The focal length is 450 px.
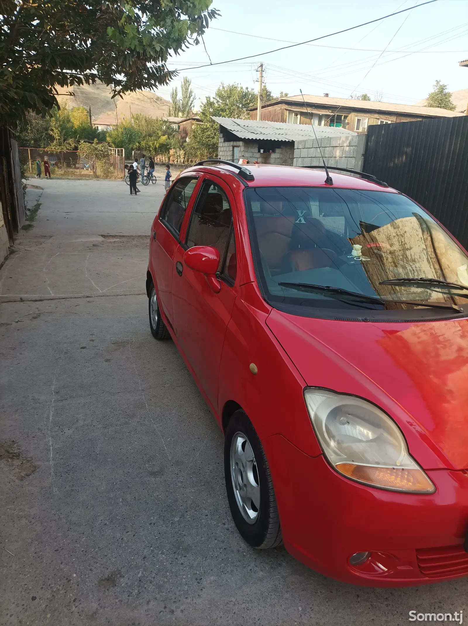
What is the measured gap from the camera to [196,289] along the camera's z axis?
307cm

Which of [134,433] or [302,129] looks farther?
[302,129]

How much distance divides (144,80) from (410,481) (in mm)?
8842

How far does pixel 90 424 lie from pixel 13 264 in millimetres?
5955

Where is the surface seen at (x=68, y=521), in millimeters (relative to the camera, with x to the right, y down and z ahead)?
(-901, 1129, 2447)

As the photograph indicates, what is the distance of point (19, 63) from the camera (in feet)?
22.0

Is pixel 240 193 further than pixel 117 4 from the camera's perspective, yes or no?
No

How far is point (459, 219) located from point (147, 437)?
6075mm

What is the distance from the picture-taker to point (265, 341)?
2092 millimetres

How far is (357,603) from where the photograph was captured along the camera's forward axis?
2.04 m

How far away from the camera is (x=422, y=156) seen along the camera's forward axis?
765 centimetres

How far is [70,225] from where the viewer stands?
1279 cm

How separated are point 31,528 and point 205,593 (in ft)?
3.31

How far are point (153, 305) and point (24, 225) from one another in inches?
356

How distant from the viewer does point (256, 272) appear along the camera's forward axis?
247 cm

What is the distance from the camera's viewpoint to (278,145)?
21.7m

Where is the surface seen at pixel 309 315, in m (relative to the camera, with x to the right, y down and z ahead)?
(0.37, 0.01, 2.22)

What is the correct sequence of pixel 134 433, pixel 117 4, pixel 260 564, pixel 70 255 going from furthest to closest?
pixel 70 255 > pixel 117 4 > pixel 134 433 > pixel 260 564

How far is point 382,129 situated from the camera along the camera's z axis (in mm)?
8664

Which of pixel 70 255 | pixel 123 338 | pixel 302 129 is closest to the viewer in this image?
pixel 123 338

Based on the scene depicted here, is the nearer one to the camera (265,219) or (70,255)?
(265,219)

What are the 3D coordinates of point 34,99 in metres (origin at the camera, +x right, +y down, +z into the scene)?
(-2.96, -3.16, 6.68)

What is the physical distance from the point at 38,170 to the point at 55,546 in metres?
34.0
